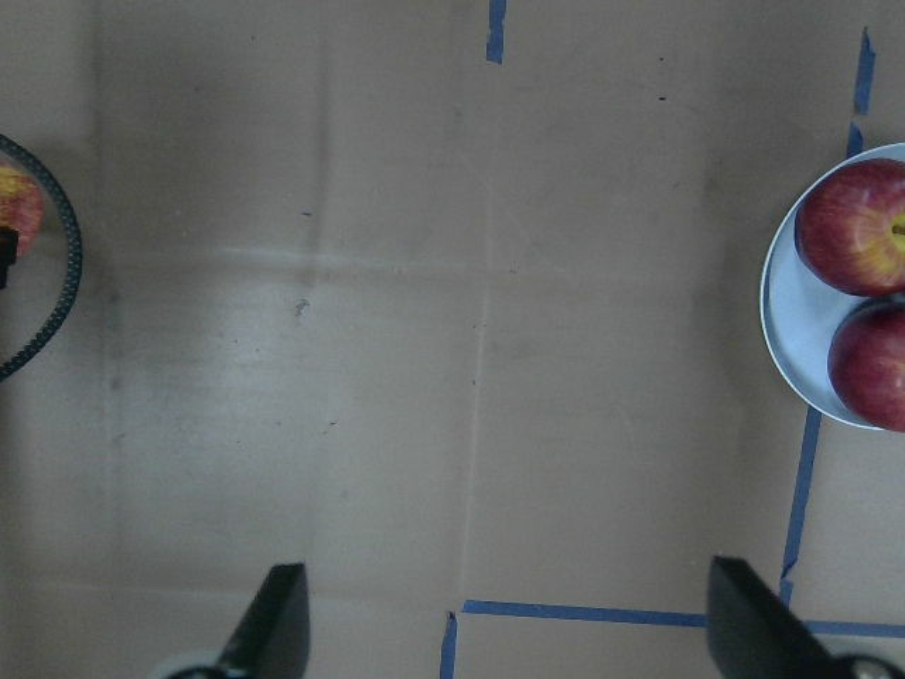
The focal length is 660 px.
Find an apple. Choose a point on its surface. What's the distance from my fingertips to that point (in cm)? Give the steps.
Where the fingertips would meet: pixel (504, 578), depth ≈ 16.0 cm
Apple: pixel (850, 219), depth ≈ 35.7 cm
Forward = object depth − fingertip depth = 35.7 − 16.0 = 19.7 cm
Right of the fingertips ≈ 20.4 cm
Down from the fingertips ≈ -12.4 cm
Straight-line distance = √(forward² + right² + down²) = √(19.7² + 20.4² + (-12.4)²) = 31.0 cm
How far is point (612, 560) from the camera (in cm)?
45.8
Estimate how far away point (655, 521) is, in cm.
45.3
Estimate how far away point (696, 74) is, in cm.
40.7
